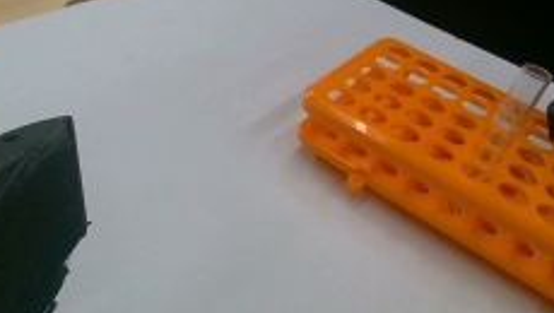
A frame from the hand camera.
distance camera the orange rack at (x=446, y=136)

0.322 meters.

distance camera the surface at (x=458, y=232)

0.297 meters.

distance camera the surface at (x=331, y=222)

0.311 meters.

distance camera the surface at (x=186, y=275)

0.266 meters.

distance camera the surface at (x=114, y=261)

0.263 meters.

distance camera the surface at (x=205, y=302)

0.257 meters.

